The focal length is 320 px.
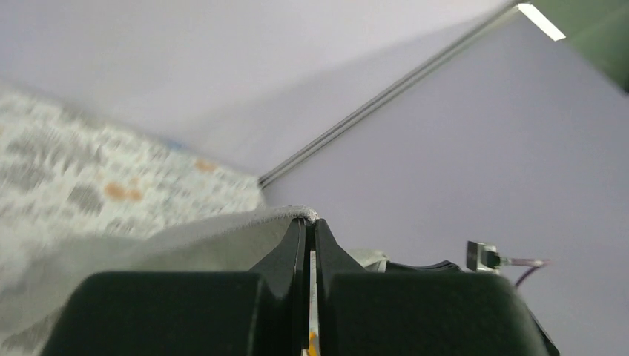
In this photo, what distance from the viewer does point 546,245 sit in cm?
74.1

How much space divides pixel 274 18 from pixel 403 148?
0.514m

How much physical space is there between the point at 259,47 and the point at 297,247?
672mm

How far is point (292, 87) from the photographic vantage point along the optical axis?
0.827 metres

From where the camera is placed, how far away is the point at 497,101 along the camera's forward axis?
0.846 metres

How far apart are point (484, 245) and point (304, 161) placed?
29.19 inches

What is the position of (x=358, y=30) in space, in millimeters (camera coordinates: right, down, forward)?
(100, -354, 745)

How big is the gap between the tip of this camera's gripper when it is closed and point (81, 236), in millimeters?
538

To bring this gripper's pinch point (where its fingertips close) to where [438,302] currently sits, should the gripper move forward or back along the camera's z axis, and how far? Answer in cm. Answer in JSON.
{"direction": "back", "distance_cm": 11.7}

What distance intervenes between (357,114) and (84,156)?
0.730 meters

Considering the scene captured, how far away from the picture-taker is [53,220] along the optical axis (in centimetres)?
49.7

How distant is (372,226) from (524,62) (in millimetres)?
597

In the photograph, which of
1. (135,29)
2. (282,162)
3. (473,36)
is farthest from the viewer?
(282,162)

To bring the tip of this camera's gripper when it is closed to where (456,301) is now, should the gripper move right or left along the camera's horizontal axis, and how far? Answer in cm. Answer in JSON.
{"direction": "right", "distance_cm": 1.6}

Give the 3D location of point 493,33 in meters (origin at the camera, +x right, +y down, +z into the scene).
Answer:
(0.494, -0.414, 0.878)

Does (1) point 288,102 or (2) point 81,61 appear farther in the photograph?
(1) point 288,102

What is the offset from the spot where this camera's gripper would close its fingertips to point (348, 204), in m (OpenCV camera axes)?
(0.105, 0.052, 0.846)

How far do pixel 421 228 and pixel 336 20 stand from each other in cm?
57.2

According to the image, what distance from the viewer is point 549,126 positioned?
78.2cm

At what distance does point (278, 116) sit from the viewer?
903 mm

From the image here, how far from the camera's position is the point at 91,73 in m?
0.596

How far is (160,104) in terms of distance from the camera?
71.4cm

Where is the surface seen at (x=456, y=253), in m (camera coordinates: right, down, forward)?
(0.365, 0.186, 0.825)

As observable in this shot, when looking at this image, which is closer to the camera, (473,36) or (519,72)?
(519,72)

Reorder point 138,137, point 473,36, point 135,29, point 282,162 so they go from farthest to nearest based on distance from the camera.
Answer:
point 282,162 > point 473,36 > point 138,137 > point 135,29

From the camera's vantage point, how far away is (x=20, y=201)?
474 mm

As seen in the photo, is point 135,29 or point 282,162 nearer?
point 135,29
